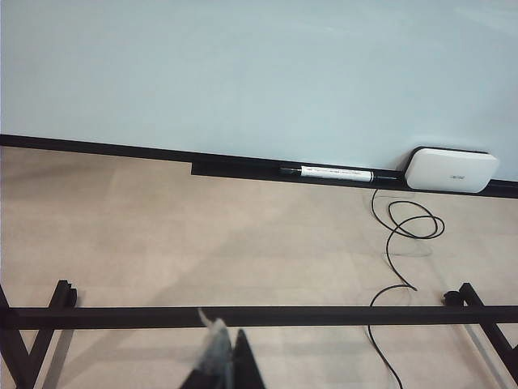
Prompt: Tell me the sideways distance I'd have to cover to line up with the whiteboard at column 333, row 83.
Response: 8.9 centimeters to the right

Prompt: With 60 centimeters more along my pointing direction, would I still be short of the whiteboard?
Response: no

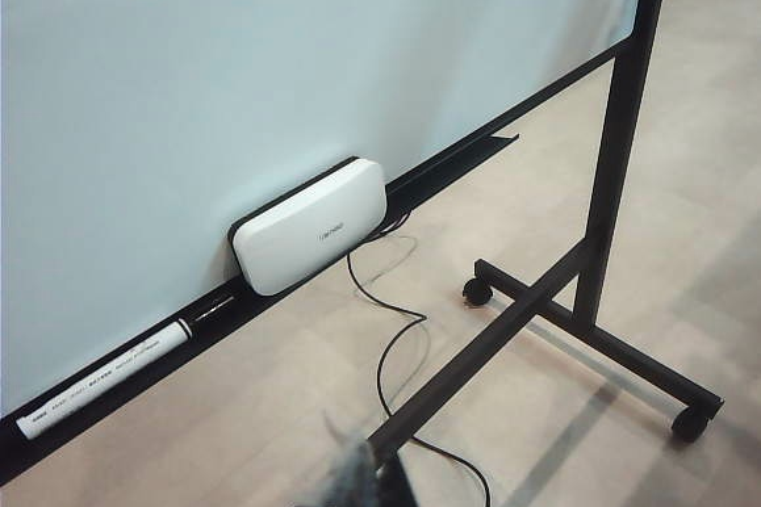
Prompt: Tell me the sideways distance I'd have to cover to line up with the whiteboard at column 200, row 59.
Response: 12.9 centimeters to the left

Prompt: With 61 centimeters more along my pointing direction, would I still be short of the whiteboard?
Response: no

